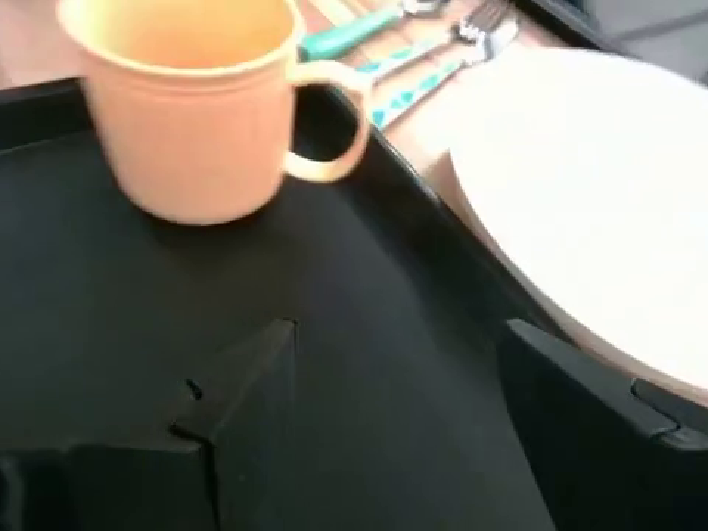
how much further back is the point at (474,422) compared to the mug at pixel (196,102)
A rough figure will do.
3 cm
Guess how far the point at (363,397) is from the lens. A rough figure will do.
20 cm
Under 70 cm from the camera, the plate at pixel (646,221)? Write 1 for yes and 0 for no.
1
